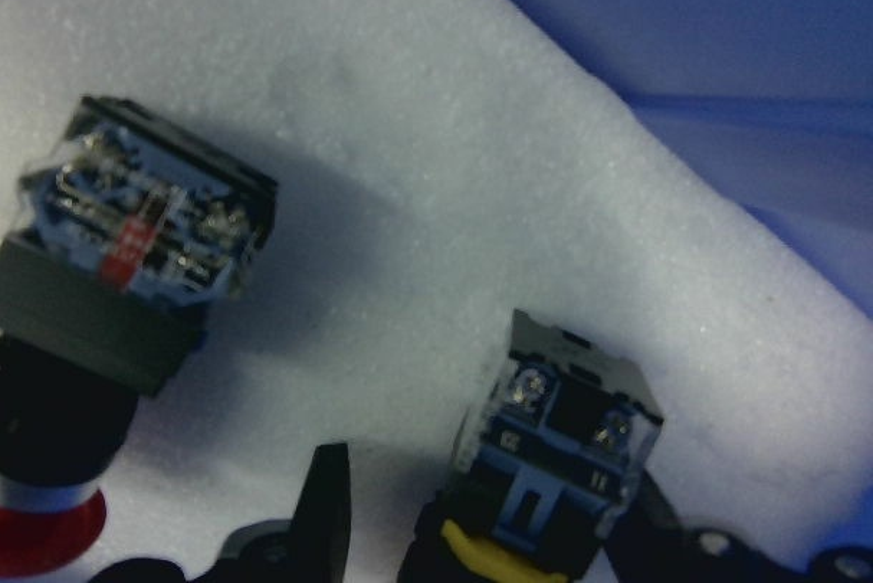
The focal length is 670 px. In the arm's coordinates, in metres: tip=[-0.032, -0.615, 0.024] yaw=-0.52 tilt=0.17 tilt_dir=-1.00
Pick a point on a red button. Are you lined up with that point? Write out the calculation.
Red button: pixel (25, 534)
Where the gripper would land: (468, 479)
Gap right in the picture ≈ -0.084 m
Gap up in the picture ≈ 0.016 m (as if seen from straight overhead; perspective puts the point's pixel below the landing spot)
Picture right, in the arm's axes = (cos(yaw), sin(yaw)) = (cos(-0.52), sin(-0.52)) = (0.868, -0.497)
Picture up, in the arm's axes = (-sin(yaw), cos(yaw)) = (0.497, 0.868)
Move = gap right × picture right + gap up × picture up = -0.084 × (0.868, -0.497) + 0.016 × (0.497, 0.868) = (-0.065, 0.056) m
Goal = tip + move = (-0.032, -0.615) + (-0.065, 0.056) = (-0.097, -0.559) m
Length of the move = √((-0.065)² + 0.056²) = 0.086 m
Lined up (within 0.02 m)? 0.086 ≥ 0.02, so no
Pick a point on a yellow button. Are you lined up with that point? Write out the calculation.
Yellow button: pixel (551, 468)
Where the gripper would land: (468, 479)
Gap right in the picture ≈ 0.009 m
Gap up in the picture ≈ 0.021 m
Picture right, in the arm's axes = (cos(yaw), sin(yaw)) = (cos(-0.52), sin(-0.52)) = (0.868, -0.497)
Picture up, in the arm's axes = (-sin(yaw), cos(yaw)) = (0.497, 0.868)
Move = gap right × picture right + gap up × picture up = 0.009 × (0.868, -0.497) + 0.021 × (0.497, 0.868) = (0.018, 0.014) m
Goal = tip + move = (-0.032, -0.615) + (0.018, 0.014) = (-0.014, -0.601) m
Length of the move = √(0.018² + 0.014²) = 0.023 m
Lined up (within 0.02 m)? 0.023 ≥ 0.02, so no
